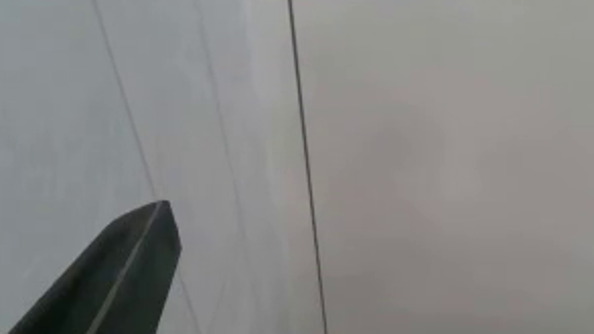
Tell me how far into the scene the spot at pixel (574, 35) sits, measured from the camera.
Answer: About 17.6 in.
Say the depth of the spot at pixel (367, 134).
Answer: About 20.6 in.
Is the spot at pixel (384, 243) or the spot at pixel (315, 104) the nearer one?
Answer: The spot at pixel (315, 104).
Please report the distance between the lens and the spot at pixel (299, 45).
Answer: About 19.1 in.
